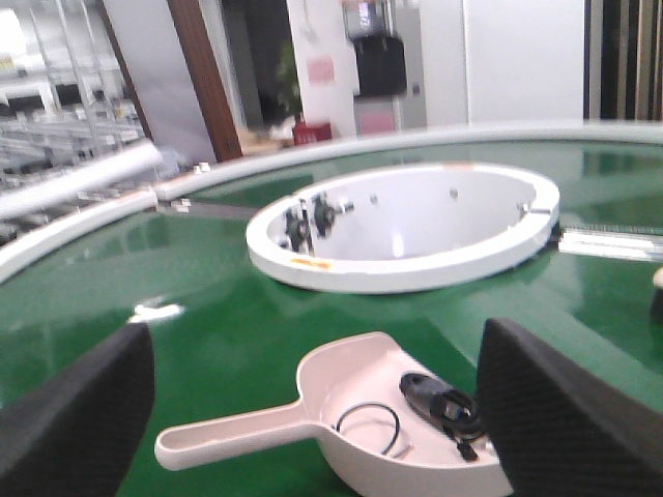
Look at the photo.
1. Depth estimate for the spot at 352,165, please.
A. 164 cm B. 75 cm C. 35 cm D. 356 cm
A
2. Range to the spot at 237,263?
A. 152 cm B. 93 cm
B
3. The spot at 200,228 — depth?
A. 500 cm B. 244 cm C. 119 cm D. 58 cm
C
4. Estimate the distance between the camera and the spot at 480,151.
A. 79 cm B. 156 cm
B
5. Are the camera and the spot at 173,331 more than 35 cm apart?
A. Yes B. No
A
